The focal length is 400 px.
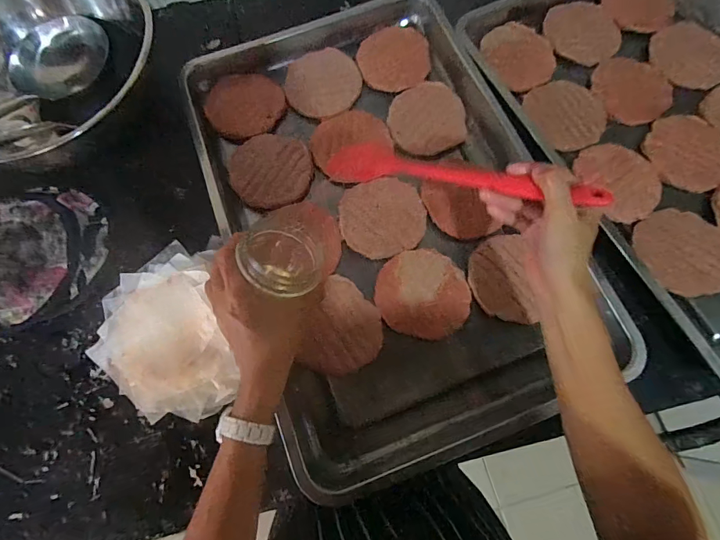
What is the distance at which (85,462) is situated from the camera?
44.4 cm

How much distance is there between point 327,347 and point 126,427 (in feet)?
0.817

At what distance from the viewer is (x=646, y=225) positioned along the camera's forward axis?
531mm

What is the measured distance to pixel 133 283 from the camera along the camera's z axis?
47.7cm

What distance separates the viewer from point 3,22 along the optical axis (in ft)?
1.611

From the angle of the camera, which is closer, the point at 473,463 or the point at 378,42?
the point at 378,42

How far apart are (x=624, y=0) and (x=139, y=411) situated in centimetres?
90.7

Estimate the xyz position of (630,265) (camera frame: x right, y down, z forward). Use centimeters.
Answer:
(31.1, -0.6, 47.9)

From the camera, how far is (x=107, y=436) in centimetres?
45.3

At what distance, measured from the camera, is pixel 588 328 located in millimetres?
337

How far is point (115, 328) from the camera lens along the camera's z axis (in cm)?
46.6

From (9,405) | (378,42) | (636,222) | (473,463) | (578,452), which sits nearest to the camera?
(578,452)

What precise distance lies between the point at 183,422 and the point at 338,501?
201 mm

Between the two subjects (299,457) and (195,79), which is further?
(195,79)

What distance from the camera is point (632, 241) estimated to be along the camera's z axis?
522 mm

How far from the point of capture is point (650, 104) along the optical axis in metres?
0.574

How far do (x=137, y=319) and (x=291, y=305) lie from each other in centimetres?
22.9

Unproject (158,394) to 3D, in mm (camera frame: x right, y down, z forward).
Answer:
(-229, 141, 449)

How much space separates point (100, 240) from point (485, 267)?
0.489 metres

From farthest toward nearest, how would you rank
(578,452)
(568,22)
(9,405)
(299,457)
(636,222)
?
(568,22)
(636,222)
(9,405)
(299,457)
(578,452)

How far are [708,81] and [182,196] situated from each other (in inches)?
30.31

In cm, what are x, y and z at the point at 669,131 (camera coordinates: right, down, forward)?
(42.5, -19.2, 56.9)

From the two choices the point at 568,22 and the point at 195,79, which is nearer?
the point at 195,79
